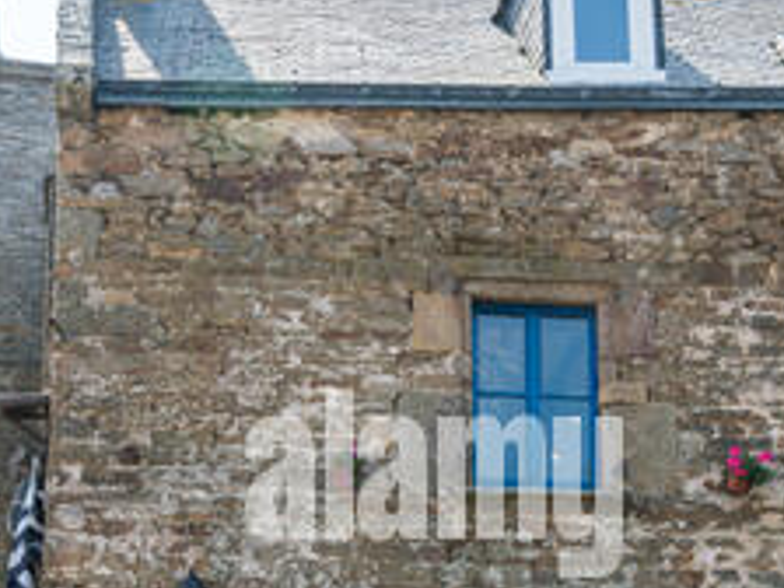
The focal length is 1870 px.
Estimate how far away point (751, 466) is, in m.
10.16
